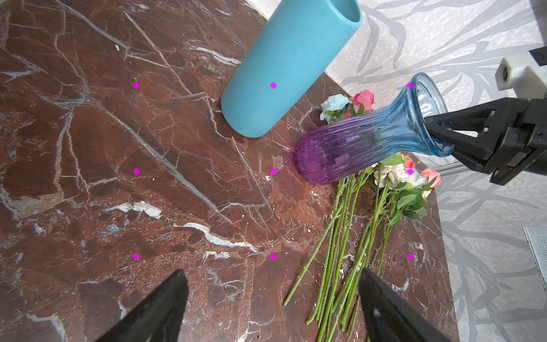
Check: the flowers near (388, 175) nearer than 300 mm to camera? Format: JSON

{"answer": false}

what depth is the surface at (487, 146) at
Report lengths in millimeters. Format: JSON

{"answer_mm": 205}

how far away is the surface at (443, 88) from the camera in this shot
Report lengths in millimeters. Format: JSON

{"answer_mm": 555}

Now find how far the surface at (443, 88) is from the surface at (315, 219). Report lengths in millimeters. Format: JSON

{"answer_mm": 543}

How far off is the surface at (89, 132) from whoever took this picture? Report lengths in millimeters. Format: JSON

{"answer_mm": 226}

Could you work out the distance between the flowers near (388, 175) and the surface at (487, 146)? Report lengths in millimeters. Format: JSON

{"answer_mm": 275}

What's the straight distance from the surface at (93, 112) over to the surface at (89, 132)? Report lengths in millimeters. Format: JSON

{"answer_mm": 27}

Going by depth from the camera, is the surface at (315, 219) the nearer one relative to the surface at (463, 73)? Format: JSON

{"answer": true}

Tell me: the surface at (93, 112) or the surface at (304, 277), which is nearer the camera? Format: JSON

{"answer": "surface at (93, 112)"}

